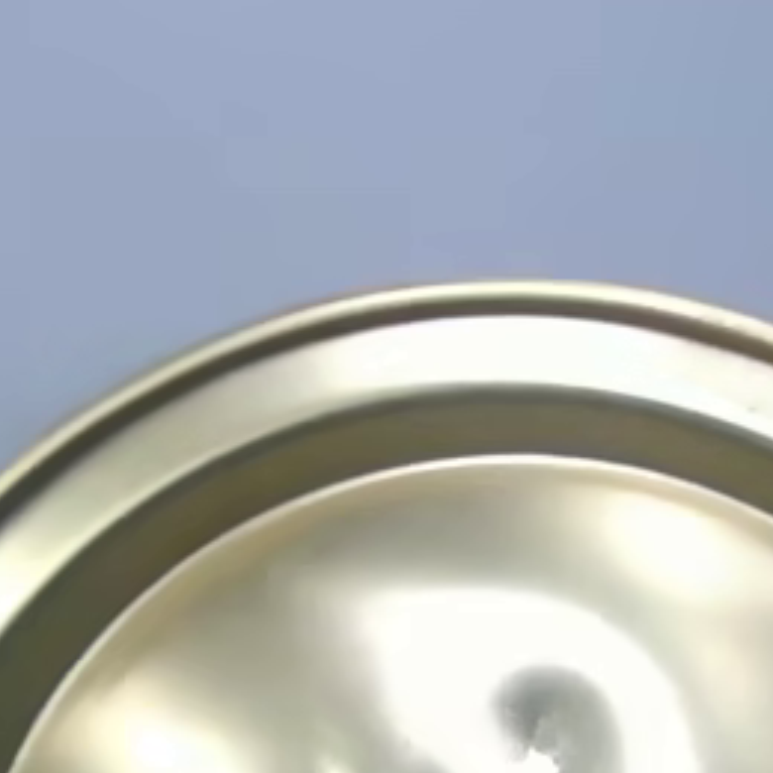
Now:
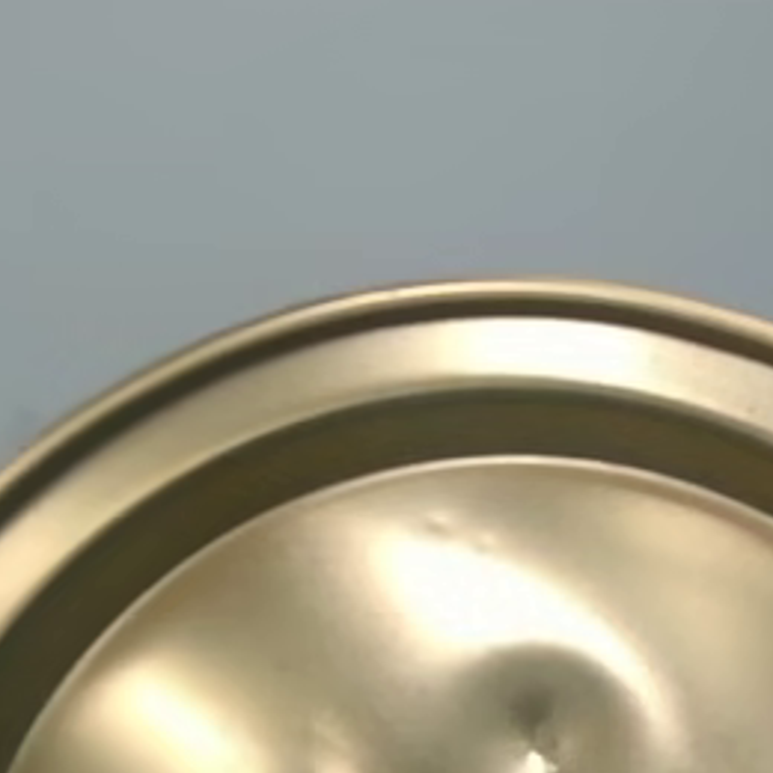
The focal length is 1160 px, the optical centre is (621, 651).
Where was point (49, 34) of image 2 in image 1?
out of view
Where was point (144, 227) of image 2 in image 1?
out of view
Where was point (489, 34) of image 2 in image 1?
out of view
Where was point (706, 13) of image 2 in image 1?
out of view
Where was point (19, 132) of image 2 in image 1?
out of view
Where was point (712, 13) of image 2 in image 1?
out of view
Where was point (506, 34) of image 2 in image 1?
out of view
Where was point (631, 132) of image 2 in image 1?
out of view
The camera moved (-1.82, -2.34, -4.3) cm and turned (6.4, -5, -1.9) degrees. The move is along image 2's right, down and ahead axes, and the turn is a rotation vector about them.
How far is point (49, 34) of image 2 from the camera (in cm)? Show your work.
In image 1: out of view, so can't triangulate
Estimated depth ≈ 26.4 cm
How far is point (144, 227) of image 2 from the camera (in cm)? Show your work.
In image 1: out of view, so can't triangulate
Estimated depth ≈ 28.0 cm
